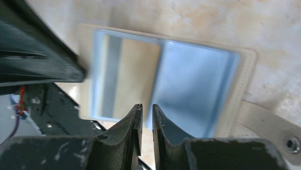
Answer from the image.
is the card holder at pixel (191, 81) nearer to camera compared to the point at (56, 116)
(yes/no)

yes

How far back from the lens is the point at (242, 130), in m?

The camera is 0.131 m from the point at (242, 130).

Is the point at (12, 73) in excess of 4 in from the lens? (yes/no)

yes

